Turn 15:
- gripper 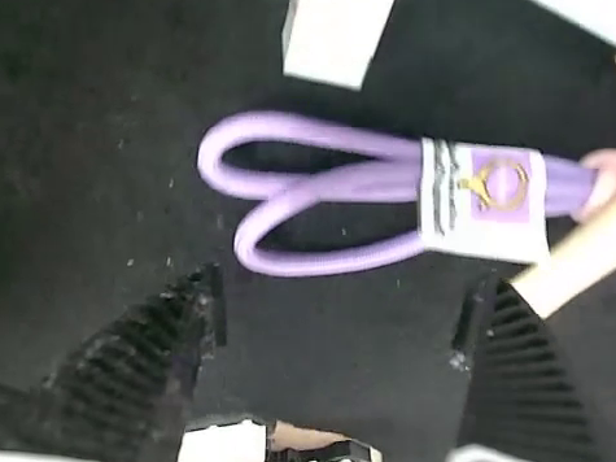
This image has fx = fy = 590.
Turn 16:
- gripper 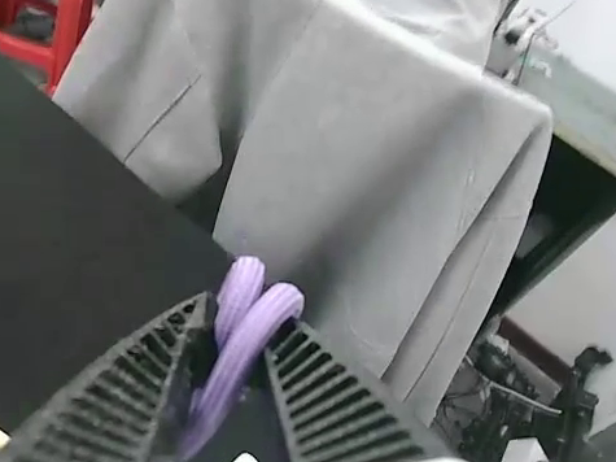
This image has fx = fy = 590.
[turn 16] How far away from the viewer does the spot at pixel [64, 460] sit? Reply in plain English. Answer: In camera coordinates, the spot at pixel [64, 460] has a depth of 84 mm.
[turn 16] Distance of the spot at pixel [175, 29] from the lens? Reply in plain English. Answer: The estimated depth of the spot at pixel [175, 29] from the camera is 713 mm.
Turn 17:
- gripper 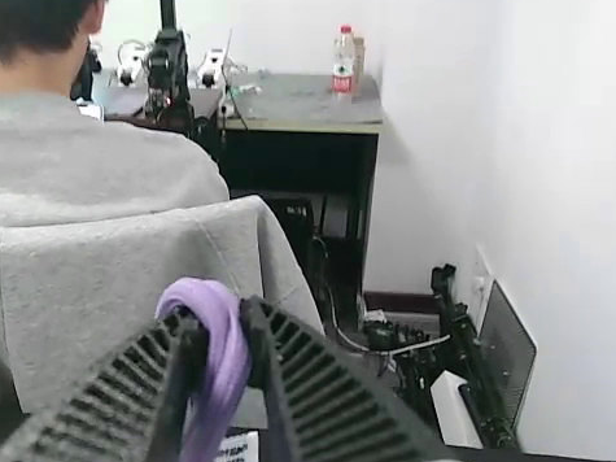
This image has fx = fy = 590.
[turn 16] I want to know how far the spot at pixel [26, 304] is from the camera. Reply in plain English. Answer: Looking through the camera, the spot at pixel [26, 304] is about 462 mm away.
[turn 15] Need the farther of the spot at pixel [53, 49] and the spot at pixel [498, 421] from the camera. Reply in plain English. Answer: Of the spot at pixel [53, 49] and the spot at pixel [498, 421], the one with the larger depth is the spot at pixel [53, 49].
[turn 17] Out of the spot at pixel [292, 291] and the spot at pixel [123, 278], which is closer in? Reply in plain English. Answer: Measured from the camera, the closer of the spot at pixel [292, 291] and the spot at pixel [123, 278] is the spot at pixel [123, 278].
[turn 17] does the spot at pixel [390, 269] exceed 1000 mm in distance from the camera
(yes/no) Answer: yes
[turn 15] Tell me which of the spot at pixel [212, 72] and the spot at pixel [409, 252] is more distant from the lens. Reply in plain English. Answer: Of the spot at pixel [212, 72] and the spot at pixel [409, 252], the one farther from the camera is the spot at pixel [409, 252].
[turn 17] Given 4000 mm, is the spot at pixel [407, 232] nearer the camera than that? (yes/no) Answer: yes
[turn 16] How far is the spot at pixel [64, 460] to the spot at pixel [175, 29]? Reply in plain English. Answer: The vector from the spot at pixel [64, 460] to the spot at pixel [175, 29] has a length of 703 mm.
